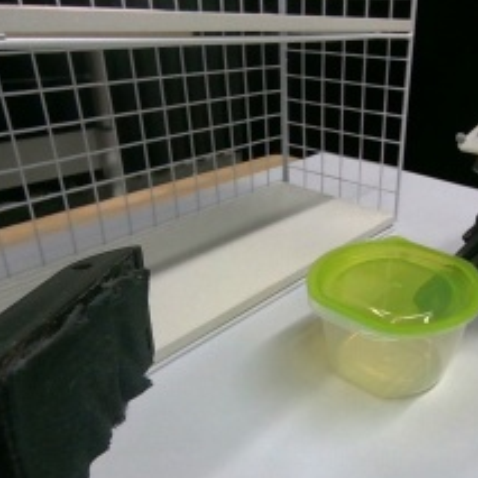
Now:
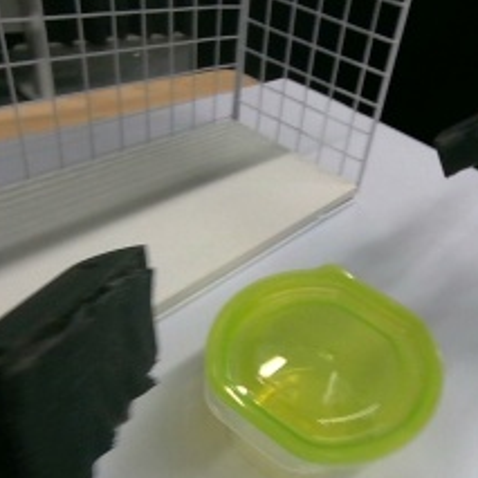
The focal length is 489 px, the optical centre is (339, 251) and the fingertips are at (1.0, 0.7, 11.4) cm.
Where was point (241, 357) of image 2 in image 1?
[333, 292]
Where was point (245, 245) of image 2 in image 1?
[305, 261]
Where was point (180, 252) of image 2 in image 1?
[252, 270]
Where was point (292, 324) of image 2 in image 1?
[368, 272]
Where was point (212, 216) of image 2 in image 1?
[274, 245]
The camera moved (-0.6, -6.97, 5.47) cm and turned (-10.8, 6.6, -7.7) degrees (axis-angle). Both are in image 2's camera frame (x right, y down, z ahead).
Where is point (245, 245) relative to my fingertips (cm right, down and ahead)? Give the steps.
Same point in image 1: (305, 261)
Lens distortion: small
With the camera's turn undone = (305, 261) rotated by (10.8, -6.6, 7.7) degrees = (252, 159)
Disparity in y = 159 - 245 = -86 px
Pixels from centre = 159 - 251 = -92 px
Depth = (focal length · move down - pixels from centre · move ahead) / disparity = (489 · (-6.97) - (-92) · 5.47) / (-86) = (-3408.33 - (-503.24)) / (-86) = -2905.09 / (-86) = 33.8 cm
Right of the camera = (x - centre x) · depth / focal length = (245 - 339) · 33.8 / 489 = -6.5 cm
Down from the camera = (y - centre y) · depth / focal length = (245 - 251) · 33.8 / 489 = -0.4 cm
Offset = (right, down, depth) - fingertips = (-6.5, -0.4, 33.8) - (1.0, 0.7, 11.4) = (-7.5, -1.1, 22.4) cm
Would closing now pinch that exact spot? no
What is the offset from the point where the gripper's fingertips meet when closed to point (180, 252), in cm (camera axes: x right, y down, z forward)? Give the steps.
Same point in image 1: (252, 270)
Lens distortion: small
With the camera's turn undone = (252, 270) rotated by (10.8, -6.6, 7.7) degrees = (195, 160)
Disparity in y = 160 - 252 = -92 px
Pixels from centre = 160 - 251 = -91 px
Depth = (focal length · move down - pixels from centre · move ahead) / disparity = (489 · (-6.97) - (-91) · 5.47) / (-92) = (-3408.33 - (-497.77)) / (-92) = -2910.56 / (-92) = 31.6 cm
Right of the camera = (x - centre x) · depth / focal length = (180 - 339) · 31.6 / 489 = -10.3 cm
Down from the camera = (y - centre y) · depth / focal length = (252 - 251) · 31.6 / 489 = 0.1 cm
Offset = (right, down, depth) - fingertips = (-10.3, 0.1, 31.6) - (1.0, 0.7, 11.4) = (-11.3, -0.6, 20.2) cm
Would closing now pinch that exact spot? no
